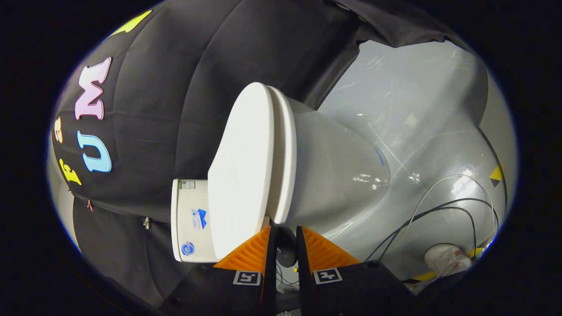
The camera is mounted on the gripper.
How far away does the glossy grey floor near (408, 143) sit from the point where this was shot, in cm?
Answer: About 38.7 centimetres.
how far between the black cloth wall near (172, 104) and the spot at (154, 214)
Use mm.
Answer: About 1089 millimetres apart.
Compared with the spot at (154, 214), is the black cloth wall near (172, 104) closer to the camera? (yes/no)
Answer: Yes.
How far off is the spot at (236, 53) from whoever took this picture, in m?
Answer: Close to 0.471 metres.
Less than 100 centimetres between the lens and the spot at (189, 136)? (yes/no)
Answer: Yes.
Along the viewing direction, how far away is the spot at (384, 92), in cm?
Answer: Maybe 50.0 centimetres.
